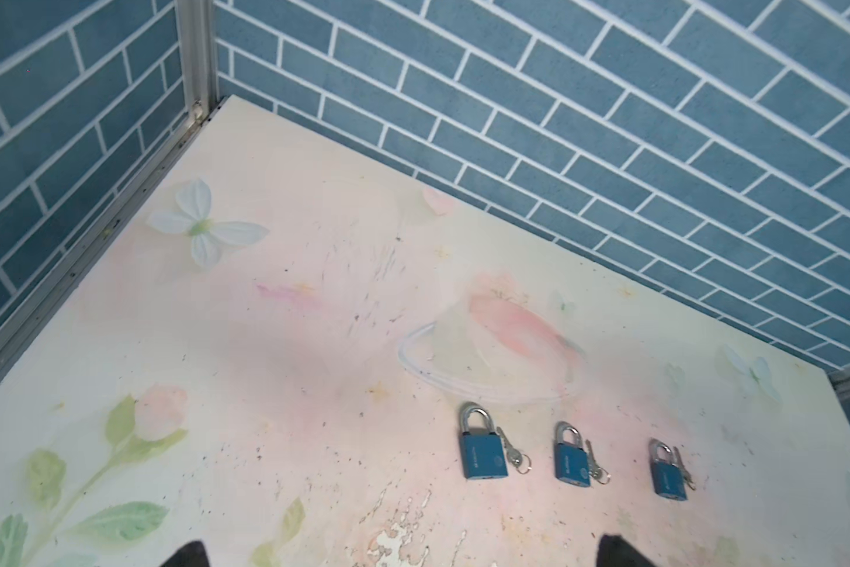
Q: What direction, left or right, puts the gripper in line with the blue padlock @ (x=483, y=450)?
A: right
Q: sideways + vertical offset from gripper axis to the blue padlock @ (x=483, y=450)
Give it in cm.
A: right: 8.8; down: 19.4
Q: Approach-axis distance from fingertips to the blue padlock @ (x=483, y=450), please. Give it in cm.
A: 24.1
